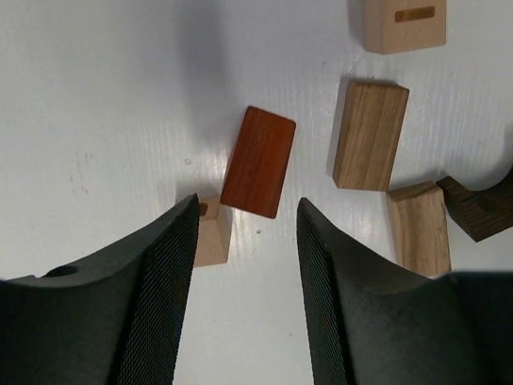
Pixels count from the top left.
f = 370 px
Prompt: Explaining to a person looking back at the camera: is the tan cuboid at pixel (370, 135) on their left or right relative to the small tan block at pixel (211, 229)?
Response: left

Prompt: After a quarter turn clockwise, is the tan cuboid at pixel (370, 135) below or above the reddish-brown block at pixel (258, 161)?
Response: below

